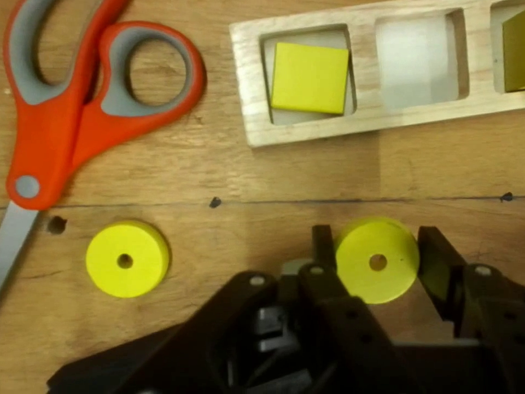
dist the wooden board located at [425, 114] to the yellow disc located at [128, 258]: 15.4 cm.
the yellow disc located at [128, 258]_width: 3.8 cm.
